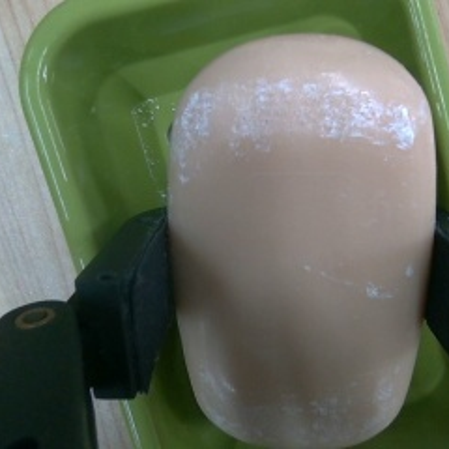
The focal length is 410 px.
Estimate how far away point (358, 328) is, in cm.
7.9
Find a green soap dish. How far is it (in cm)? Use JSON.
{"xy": [118, 51], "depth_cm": 9.8}
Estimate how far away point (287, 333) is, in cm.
7.9
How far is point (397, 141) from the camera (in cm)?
7.2
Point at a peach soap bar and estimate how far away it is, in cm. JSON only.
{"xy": [302, 165], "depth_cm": 7.1}
